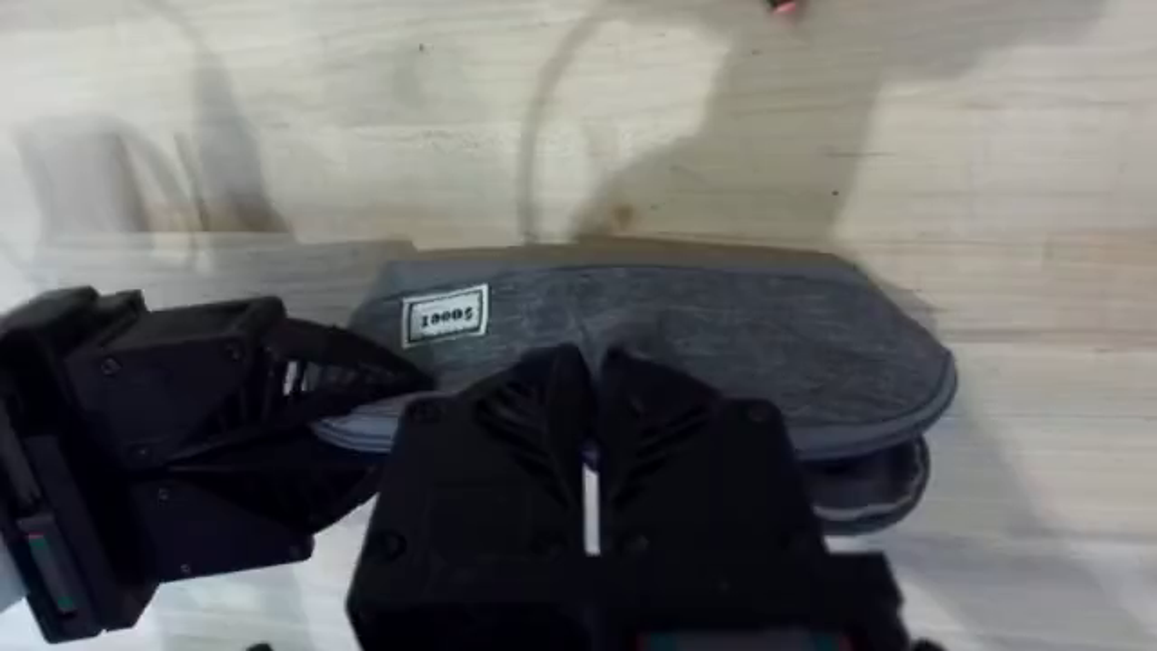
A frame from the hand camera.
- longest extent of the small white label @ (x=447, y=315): 1.4 inches
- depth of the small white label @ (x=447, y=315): 10.0 inches
